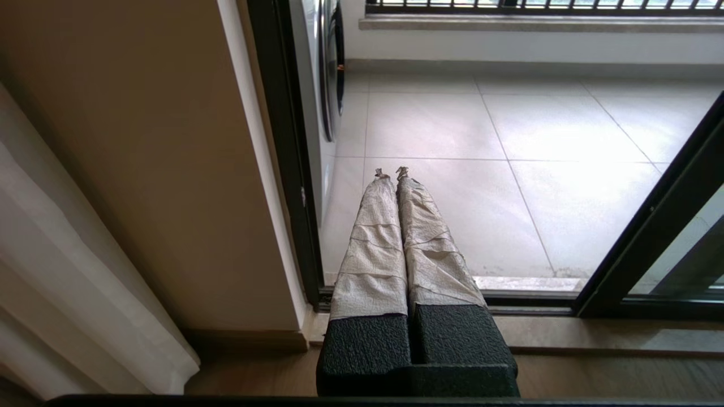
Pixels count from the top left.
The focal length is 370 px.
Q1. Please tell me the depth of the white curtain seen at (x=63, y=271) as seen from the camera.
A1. Estimated at 82.0 cm.

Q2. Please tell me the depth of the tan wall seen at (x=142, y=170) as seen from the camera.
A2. Estimated at 72.9 cm.

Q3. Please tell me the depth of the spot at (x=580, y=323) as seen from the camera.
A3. Estimated at 112.1 cm.

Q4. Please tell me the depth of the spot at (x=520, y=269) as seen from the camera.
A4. Estimated at 133.2 cm.

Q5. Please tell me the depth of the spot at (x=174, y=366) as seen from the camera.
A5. Estimated at 107.0 cm.

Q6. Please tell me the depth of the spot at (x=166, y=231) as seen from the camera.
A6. Estimated at 87.6 cm.

